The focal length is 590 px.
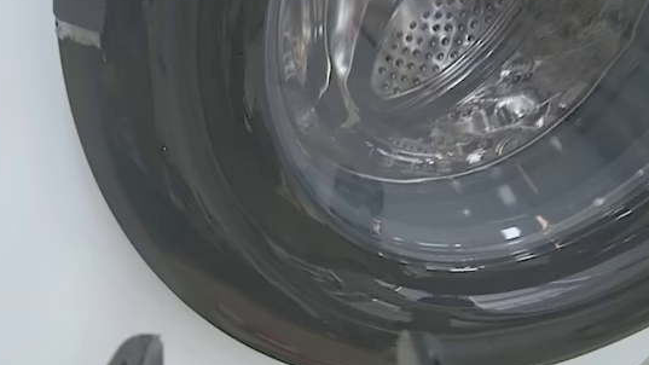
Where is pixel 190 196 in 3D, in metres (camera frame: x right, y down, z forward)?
(-0.075, 0.008, 0.321)

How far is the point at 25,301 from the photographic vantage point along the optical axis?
36.8cm

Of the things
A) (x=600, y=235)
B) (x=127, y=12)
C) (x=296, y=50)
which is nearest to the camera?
(x=127, y=12)

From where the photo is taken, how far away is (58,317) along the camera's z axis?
38.2cm

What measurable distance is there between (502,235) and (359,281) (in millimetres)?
111

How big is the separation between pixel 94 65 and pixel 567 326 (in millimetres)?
355

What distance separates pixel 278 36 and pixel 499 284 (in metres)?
0.226

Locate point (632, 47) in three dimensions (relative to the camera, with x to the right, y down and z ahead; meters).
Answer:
(0.198, -0.086, 0.406)

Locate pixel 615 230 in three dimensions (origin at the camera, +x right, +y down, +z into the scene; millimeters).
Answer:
(198, 33, 414)

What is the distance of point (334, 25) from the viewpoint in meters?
0.343

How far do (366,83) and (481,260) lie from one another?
5.77 inches

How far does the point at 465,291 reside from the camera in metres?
0.405

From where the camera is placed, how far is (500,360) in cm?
43.1

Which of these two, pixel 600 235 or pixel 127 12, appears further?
pixel 600 235

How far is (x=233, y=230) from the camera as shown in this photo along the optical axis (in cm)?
34.1

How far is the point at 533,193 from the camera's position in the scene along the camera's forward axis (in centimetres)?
42.9

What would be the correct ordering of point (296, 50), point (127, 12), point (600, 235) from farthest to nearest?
1. point (600, 235)
2. point (296, 50)
3. point (127, 12)

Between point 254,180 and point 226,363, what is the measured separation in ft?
0.584

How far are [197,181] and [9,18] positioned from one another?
0.117 metres

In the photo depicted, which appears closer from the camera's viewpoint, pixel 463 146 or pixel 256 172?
pixel 256 172

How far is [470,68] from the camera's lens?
39.9cm

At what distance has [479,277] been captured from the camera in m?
0.409
